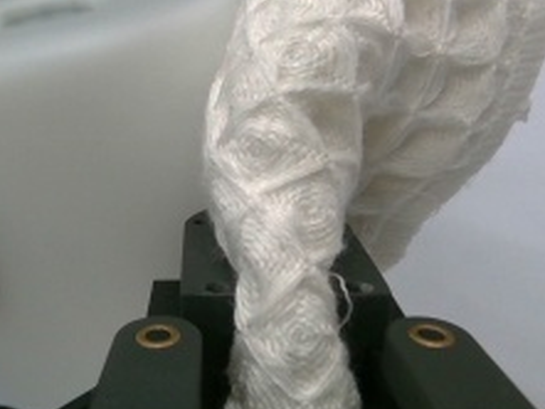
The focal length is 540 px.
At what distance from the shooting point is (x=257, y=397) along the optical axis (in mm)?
70

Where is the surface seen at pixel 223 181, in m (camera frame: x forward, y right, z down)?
(0.077, -0.007, -0.003)

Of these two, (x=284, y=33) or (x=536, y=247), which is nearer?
(x=284, y=33)

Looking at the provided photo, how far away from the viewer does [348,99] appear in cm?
7.7

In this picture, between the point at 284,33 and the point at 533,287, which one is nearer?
the point at 284,33

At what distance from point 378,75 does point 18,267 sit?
77 mm

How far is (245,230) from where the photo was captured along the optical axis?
0.244 feet

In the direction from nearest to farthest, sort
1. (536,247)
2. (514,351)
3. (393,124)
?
(393,124) < (514,351) < (536,247)

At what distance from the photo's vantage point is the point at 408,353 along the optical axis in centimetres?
7.0

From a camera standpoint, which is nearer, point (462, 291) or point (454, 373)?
point (454, 373)

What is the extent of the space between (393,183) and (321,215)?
1.11 inches

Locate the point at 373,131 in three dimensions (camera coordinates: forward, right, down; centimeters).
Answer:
(9.1, 1.6, -1.2)

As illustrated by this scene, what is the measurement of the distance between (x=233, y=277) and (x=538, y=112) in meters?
0.27

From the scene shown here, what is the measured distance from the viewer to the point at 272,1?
3.15 inches

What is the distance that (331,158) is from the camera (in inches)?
3.07

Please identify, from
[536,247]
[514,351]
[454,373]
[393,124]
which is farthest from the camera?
[536,247]

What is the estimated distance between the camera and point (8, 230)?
9.7 centimetres

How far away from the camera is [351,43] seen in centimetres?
7.6

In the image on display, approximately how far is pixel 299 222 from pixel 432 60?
0.03 meters

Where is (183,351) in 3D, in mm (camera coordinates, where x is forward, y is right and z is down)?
(67, -11, 19)

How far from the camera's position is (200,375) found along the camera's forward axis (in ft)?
0.21
